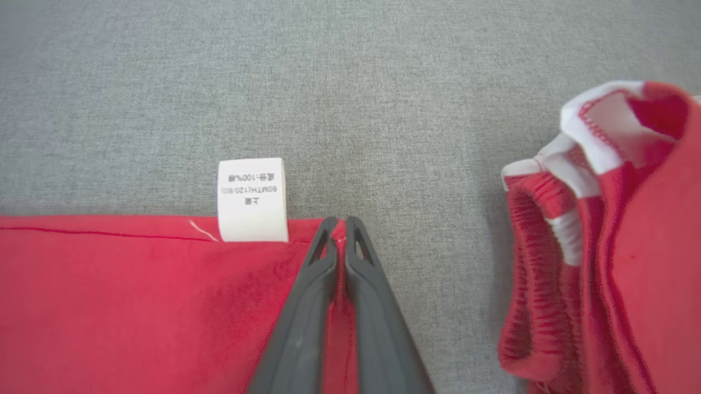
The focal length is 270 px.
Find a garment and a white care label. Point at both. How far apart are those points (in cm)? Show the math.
Garment: at (142, 302), depth ≈ 11.7 cm
White care label: at (252, 200), depth ≈ 10.0 cm
Offset in the image plane ≈ 7.2 cm
Depth offset = 11.7 − 10.0 = 1.7 cm
Total distance = √(offset in the image plane² + depth offset²) = √(7.2² + 1.7²) = 7.4 cm
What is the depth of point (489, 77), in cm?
15.6
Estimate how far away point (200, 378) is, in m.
0.110
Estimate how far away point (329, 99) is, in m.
0.145
